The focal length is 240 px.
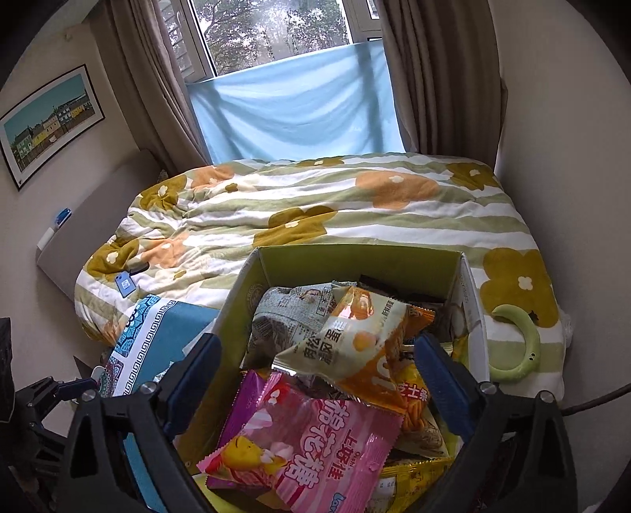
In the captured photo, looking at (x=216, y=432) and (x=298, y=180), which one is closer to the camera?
(x=216, y=432)

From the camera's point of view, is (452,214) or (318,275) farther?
(452,214)

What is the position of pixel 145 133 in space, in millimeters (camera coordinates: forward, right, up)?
(1109, -1125, 890)

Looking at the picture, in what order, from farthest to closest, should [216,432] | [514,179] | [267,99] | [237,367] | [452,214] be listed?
[267,99], [514,179], [452,214], [237,367], [216,432]

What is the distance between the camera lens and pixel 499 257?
512 mm

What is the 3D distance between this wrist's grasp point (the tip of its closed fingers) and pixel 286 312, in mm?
105

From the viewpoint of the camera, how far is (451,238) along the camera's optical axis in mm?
602

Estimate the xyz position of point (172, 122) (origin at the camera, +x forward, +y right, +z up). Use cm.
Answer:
(104.7, -84.5, 86.4)

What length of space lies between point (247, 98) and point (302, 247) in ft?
4.379

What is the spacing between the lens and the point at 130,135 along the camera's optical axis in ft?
3.602

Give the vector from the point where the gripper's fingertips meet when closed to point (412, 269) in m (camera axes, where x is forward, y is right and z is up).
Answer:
(0.126, 0.106, 0.036)

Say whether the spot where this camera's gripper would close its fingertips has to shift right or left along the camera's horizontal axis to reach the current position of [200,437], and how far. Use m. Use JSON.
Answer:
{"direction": "left", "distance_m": 0.112}

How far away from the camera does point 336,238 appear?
26.83 inches

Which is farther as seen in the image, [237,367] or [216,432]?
[237,367]

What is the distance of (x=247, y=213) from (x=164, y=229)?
1.549 ft

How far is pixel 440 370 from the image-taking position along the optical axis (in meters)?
0.085

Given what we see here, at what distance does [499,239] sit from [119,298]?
4.494ft

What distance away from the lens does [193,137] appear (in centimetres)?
119.5

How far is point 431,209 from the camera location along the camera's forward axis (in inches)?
27.32

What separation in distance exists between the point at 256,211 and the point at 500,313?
2.809 ft

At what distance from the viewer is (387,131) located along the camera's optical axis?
115.5 cm

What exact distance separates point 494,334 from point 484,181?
2.109ft

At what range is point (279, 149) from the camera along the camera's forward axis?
1.332 meters

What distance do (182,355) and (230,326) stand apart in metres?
0.224

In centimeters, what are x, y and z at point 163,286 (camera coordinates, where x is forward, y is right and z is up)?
(75.6, -55.7, -6.2)

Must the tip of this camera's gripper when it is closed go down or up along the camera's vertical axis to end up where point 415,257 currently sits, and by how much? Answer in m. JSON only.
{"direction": "up", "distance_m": 0.049}

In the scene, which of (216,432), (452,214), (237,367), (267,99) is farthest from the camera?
(267,99)
